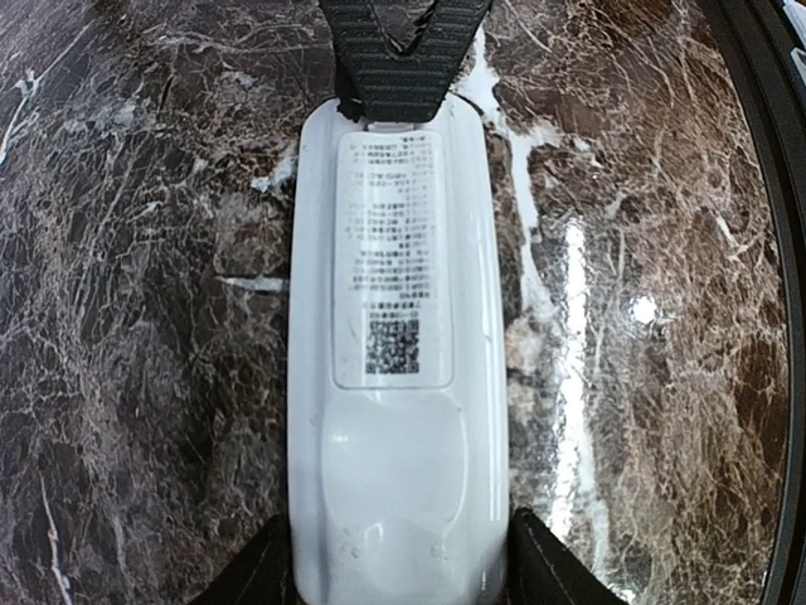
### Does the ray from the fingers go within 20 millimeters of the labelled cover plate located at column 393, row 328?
no

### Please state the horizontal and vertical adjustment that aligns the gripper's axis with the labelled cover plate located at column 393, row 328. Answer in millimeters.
2 millimeters to the left, 48 millimeters up

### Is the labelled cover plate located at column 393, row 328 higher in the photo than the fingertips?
yes

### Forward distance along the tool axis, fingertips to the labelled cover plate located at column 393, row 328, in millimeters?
around 13 millimeters

